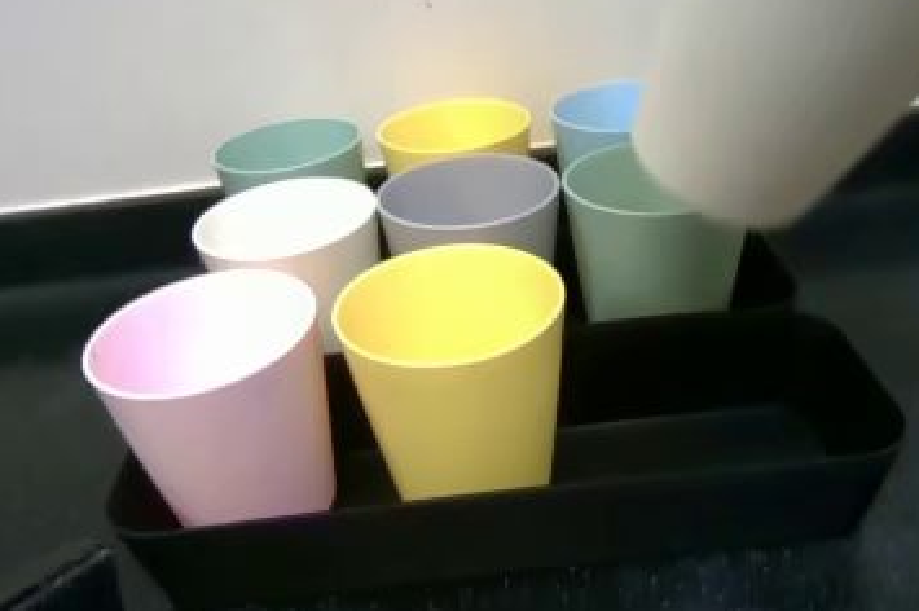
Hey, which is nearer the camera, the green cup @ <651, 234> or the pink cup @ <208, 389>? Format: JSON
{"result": "pink cup"}
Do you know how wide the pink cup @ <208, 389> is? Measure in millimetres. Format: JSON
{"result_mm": 67}
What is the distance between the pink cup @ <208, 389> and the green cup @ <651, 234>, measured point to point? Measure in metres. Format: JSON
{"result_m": 0.172}
